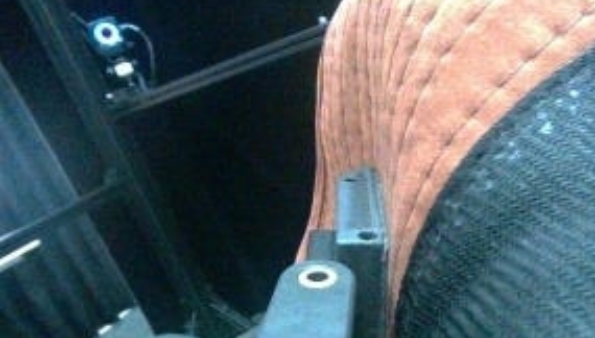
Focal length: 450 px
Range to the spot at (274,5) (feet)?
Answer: 3.7 feet
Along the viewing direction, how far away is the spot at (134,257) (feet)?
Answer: 4.8 feet
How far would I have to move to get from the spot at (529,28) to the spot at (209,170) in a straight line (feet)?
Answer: 4.8 feet
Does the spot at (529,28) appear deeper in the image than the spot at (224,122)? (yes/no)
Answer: no
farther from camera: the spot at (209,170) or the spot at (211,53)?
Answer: the spot at (209,170)
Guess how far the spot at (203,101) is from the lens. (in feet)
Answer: 4.5 feet
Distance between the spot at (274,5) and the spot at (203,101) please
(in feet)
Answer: 1.3 feet
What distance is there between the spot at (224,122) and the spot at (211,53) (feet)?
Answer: 0.7 feet
